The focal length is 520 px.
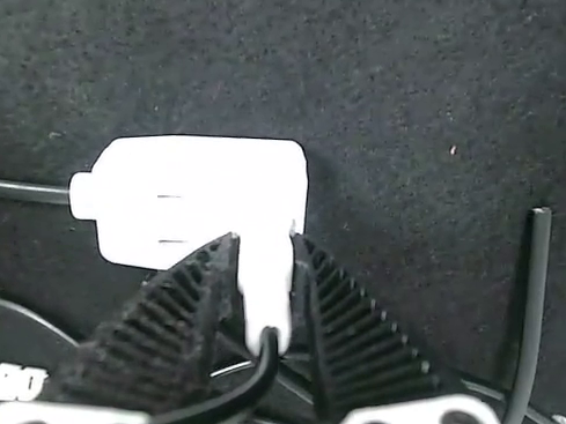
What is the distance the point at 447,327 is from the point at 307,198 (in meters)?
0.057

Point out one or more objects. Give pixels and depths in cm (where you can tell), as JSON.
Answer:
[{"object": "white plug", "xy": [267, 299], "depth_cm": 11.6}, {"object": "white cable socket", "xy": [198, 201]}, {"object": "black cable", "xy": [237, 399]}]

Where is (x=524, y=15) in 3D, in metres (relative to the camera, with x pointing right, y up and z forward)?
(0.054, 0.044, 0.114)

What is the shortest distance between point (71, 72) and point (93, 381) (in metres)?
0.071

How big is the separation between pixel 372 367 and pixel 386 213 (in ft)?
0.175

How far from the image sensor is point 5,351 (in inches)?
6.09

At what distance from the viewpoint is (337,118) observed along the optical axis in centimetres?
12.4

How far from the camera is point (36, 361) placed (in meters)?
0.156

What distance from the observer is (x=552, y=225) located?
0.137 metres

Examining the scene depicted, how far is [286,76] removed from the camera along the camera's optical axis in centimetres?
12.0

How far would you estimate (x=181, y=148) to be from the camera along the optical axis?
0.408 feet

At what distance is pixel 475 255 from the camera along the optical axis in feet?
0.460

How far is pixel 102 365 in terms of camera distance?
9.0 cm

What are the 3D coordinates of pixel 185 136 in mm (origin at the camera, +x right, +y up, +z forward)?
(-23, 18, 126)

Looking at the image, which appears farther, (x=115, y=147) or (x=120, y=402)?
(x=115, y=147)

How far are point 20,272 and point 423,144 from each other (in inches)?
4.34

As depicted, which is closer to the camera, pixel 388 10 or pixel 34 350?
pixel 388 10

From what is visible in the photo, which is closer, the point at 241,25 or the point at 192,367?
the point at 192,367
